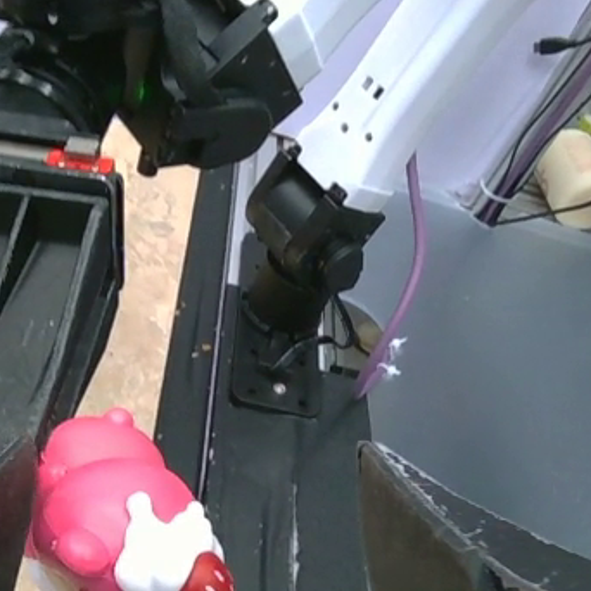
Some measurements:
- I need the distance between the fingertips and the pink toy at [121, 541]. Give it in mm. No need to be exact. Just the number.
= 27
